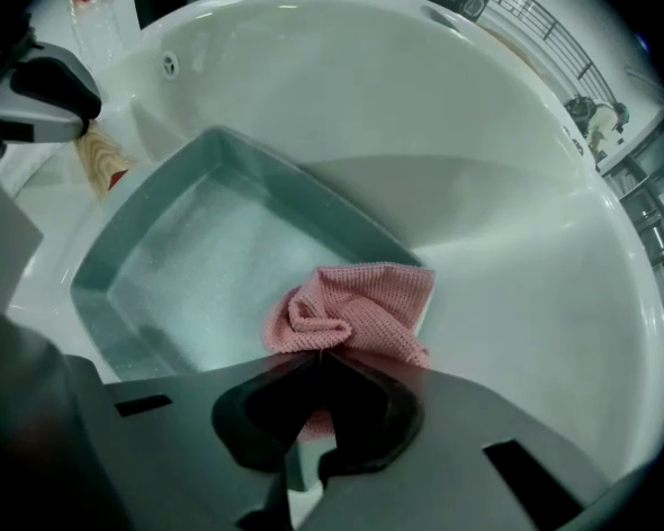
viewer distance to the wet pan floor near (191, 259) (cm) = 10.0
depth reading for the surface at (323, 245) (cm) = 13.2
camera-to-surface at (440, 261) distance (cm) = 11.1
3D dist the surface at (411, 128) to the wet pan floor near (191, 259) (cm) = 15.4
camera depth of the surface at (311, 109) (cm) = 7.1
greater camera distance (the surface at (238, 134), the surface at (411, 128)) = surface at (238, 134)
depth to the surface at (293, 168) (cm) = 10.1
